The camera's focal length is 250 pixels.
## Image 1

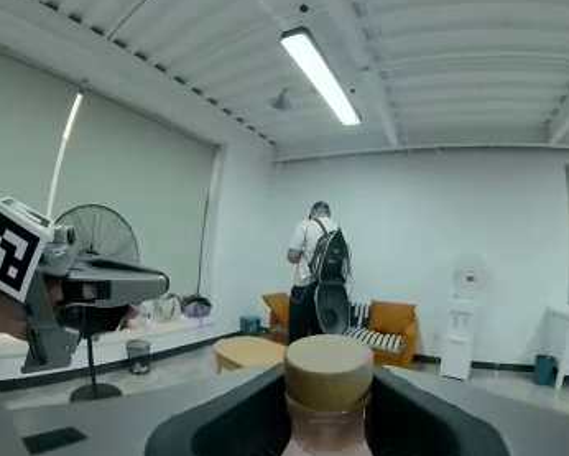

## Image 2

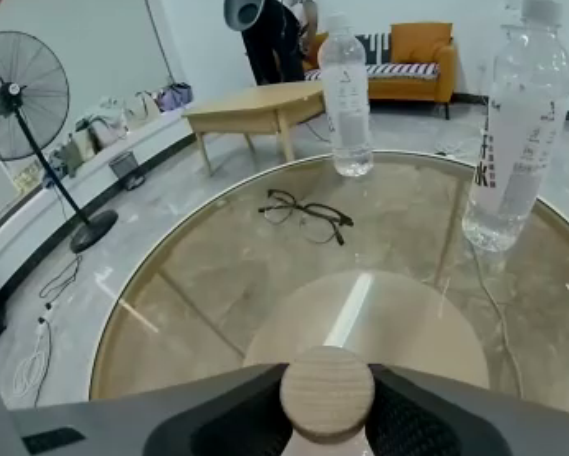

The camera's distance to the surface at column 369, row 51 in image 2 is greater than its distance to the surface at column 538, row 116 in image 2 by 1.97 meters.
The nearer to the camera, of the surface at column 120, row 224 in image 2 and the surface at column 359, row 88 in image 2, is the surface at column 359, row 88 in image 2.
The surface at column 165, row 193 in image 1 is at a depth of 2.84 meters.
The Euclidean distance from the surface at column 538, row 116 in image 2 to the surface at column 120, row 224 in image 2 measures 2.00 meters.
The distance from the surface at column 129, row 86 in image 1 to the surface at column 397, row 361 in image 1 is 3.72 meters.
